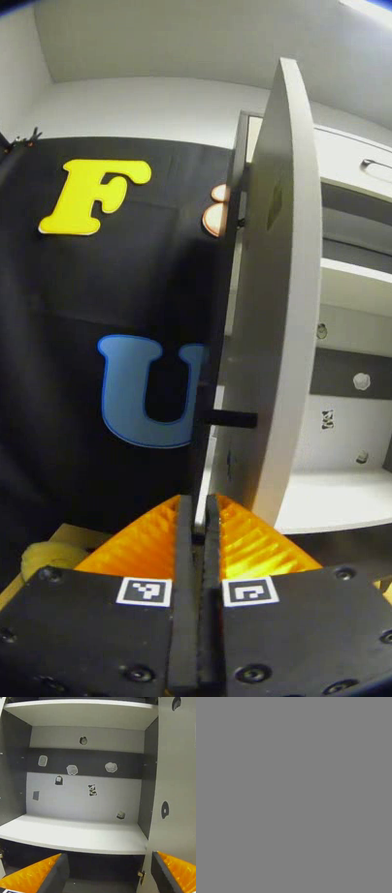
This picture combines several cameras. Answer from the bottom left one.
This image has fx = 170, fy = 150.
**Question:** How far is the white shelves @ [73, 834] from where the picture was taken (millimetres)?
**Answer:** 558 millimetres.

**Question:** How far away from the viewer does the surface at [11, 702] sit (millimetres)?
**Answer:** 468 millimetres.

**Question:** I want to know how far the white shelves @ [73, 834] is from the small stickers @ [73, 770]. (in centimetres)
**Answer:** 30.8 centimetres.

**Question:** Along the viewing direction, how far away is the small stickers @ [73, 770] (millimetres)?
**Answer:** 702 millimetres.

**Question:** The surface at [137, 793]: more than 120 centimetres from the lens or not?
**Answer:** No.

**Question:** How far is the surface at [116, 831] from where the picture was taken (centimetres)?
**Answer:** 60.6 centimetres.

